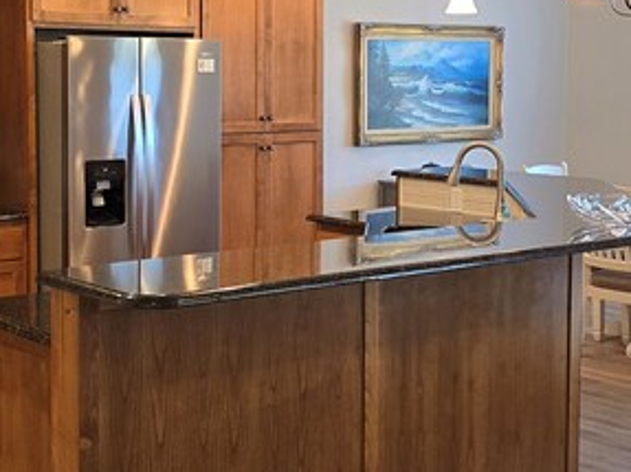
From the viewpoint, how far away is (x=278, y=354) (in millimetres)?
3062

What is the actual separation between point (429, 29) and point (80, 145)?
10.6ft

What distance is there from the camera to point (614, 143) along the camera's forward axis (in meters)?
8.47

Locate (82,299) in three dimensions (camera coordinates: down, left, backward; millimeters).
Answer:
(143, 522, -2627)

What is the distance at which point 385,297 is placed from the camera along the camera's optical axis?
3.30 m

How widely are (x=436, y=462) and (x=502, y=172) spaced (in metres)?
0.98

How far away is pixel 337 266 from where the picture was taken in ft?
9.46

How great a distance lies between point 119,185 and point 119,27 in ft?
2.59

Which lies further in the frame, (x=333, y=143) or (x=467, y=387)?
(x=333, y=143)

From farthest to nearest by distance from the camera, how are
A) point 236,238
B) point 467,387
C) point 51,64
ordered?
1. point 236,238
2. point 51,64
3. point 467,387

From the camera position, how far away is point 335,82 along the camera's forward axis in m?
7.22

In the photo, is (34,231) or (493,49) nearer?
(34,231)

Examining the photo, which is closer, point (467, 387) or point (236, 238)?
point (467, 387)

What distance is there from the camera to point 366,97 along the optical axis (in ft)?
24.2

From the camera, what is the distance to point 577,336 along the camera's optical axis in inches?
153

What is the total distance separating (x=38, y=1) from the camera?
5215 millimetres

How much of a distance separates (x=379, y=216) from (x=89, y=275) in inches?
78.8

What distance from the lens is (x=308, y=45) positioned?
6.43 m

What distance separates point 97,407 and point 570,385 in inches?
69.7

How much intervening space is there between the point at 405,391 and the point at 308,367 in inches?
15.0

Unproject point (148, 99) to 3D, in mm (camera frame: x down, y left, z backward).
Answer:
(-629, 772, -5393)

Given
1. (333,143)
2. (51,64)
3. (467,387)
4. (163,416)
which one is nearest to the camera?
(163,416)

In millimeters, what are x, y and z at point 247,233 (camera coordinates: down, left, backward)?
(-13, 361, -6210)
